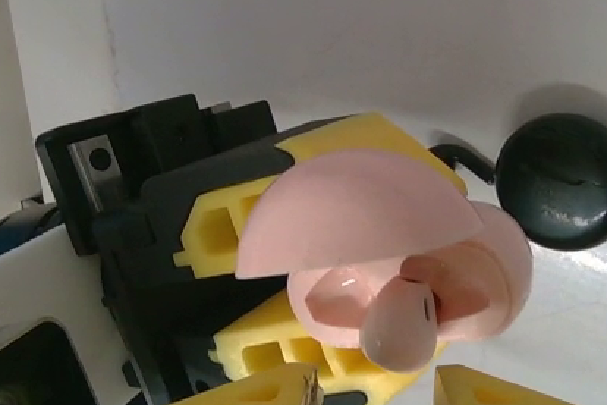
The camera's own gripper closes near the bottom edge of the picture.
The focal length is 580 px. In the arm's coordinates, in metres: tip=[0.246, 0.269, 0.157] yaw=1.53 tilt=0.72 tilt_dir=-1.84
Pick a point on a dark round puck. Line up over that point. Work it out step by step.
Dark round puck: pixel (565, 181)
Going straight down, the gripper lands at: (399, 372)
Gap right in the image: about -0.020 m (measured in the arm's xy plane; from this camera angle, the point appears right of the landing spot)
Gap up in the image: about 0.001 m
Image right, in the arm's axes = (cos(yaw), sin(yaw)) = (cos(1.53), sin(1.53)) = (0.041, 0.999)
Image up, in the arm's axes = (-sin(yaw), cos(yaw)) = (-0.999, 0.041)
Move = gap right * image right + gap up * image up = -0.020 * (0.041, 0.999) + 0.001 * (-0.999, 0.041) = (-0.002, -0.020) m
Goal = tip + move = (0.246, 0.269) + (-0.002, -0.020) = (0.244, 0.249) m
Distance to move = sqrt((-0.002)^2 + (-0.020)^2) = 0.02010 m
Lined up before moving (within 0.02 m)? 0.02010 >= 0.02, so no
